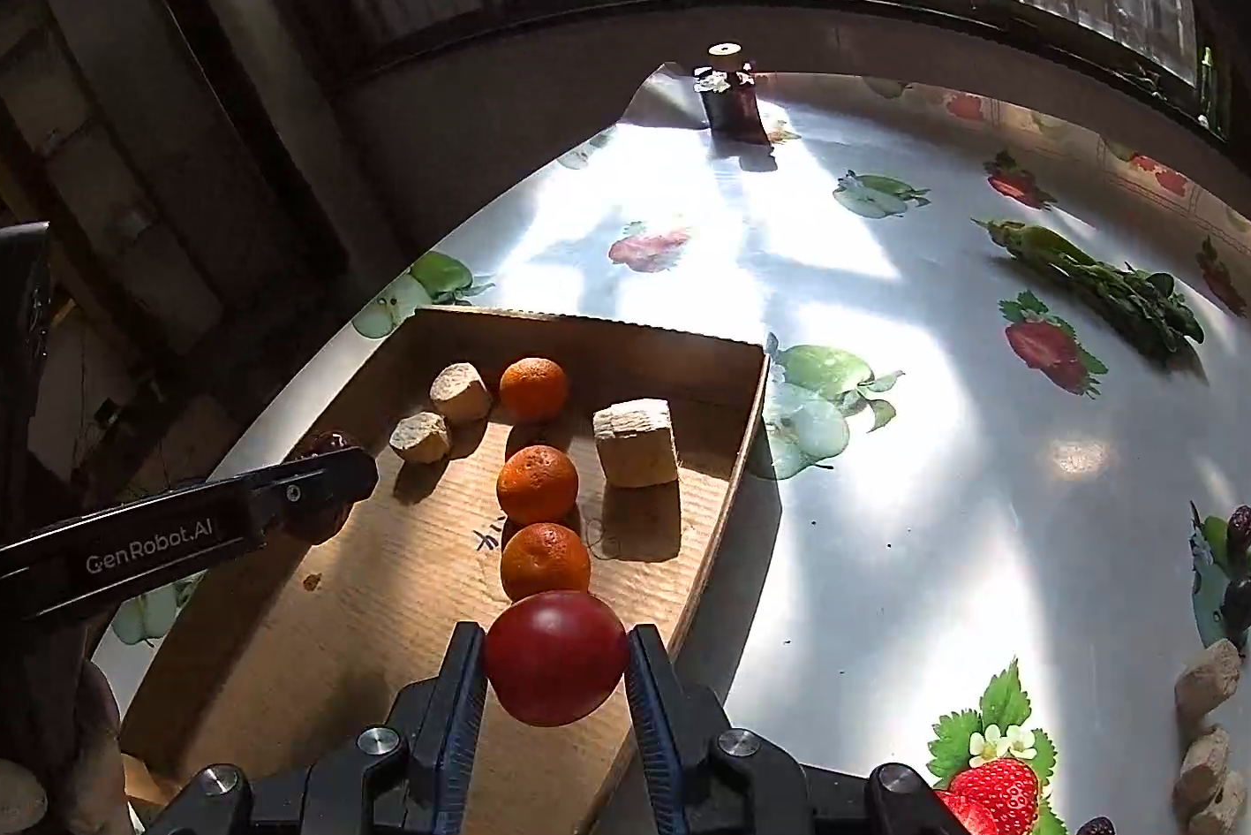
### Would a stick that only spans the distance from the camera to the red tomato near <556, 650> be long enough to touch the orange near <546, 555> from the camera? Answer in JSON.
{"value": "no"}

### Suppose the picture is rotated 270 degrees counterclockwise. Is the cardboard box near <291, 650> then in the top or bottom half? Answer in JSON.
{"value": "top"}

